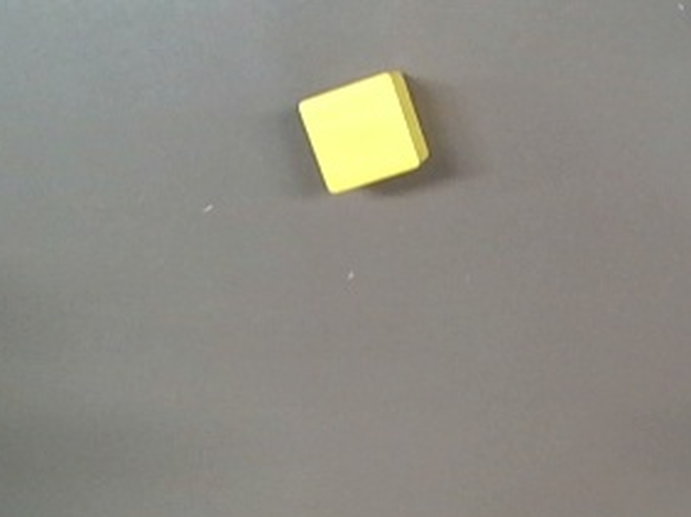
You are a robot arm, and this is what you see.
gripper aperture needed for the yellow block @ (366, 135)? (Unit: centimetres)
Approximately 5.6 cm.
